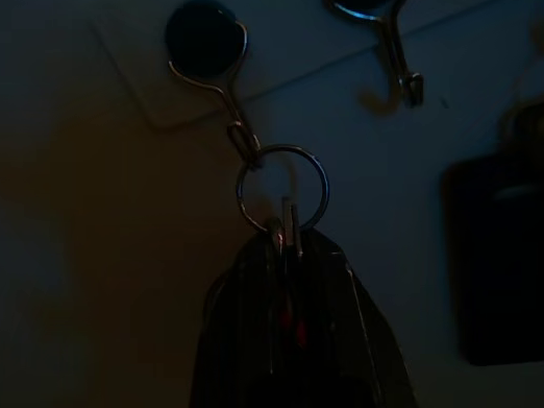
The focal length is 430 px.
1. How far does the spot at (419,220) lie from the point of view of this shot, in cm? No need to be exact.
Its depth is about 13cm.
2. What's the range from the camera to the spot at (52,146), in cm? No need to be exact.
About 12cm.
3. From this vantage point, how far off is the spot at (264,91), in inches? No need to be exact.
Around 4in.
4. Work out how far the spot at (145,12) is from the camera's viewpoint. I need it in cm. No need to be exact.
The spot at (145,12) sits about 10cm away.
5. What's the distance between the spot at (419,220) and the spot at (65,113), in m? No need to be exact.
Best guess: 0.10m.
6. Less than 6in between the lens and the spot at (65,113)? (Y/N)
Y
